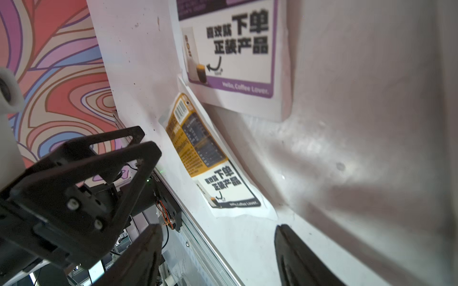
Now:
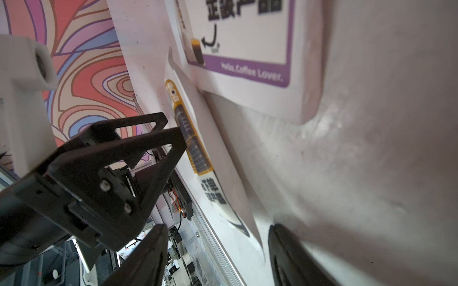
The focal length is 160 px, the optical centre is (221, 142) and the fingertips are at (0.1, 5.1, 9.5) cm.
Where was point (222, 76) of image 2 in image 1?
[224, 91]
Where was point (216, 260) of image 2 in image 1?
[208, 267]
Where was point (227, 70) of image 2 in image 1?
[227, 87]
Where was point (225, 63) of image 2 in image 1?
[226, 83]
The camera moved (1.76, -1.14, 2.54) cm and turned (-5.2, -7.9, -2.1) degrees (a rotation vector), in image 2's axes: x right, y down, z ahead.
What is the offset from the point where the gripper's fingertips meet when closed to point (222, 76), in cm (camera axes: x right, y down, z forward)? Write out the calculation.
In image 1: (224, 91)
Lens distortion: small
Corrected for the turn = (224, 91) rotated by (5.2, 7.9, 2.1) degrees = (249, 74)
Disparity in x = 249 - 222 = 27 px
Pixels from centre = 249 - 221 = 28 px
Depth = (focal length × move right - pixels from centre × move ahead) / disparity = (160 × 1.76 - 28 × 2.54) / 27 = (281.6 - 71.12) / 27 = 210.48 / 27 = 7.8 cm
Right of the camera ≈ 0.1 cm
Down from the camera ≈ -3.0 cm
From the fingertips = (right, down, depth) - fingertips = (0.1, -3.0, 7.8) - (0.1, 5.1, 9.5) = (0.0, -8.1, -1.7) cm
Would the fingertips close on that exact spot? no
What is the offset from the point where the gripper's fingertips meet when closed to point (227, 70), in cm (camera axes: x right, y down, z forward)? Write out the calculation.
In image 1: (227, 87)
Lens distortion: small
Corrected for the turn = (227, 87) rotated by (5.2, 7.9, 2.1) degrees = (252, 70)
Disparity in x = 252 - 227 = 25 px
Pixels from centre = 252 - 221 = 31 px
Depth = (focal length × move right - pixels from centre × move ahead) / disparity = (160 × 1.76 - 31 × 2.54) / 25 = (281.6 - 78.74) / 25 = 202.86 / 25 = 8.1 cm
Right of the camera ≈ 0.3 cm
Down from the camera ≈ -3.4 cm
From the fingertips = (right, down, depth) - fingertips = (0.3, -3.4, 8.1) - (0.1, 5.1, 9.5) = (0.2, -8.5, -1.4) cm
Would the fingertips close on that exact spot? no
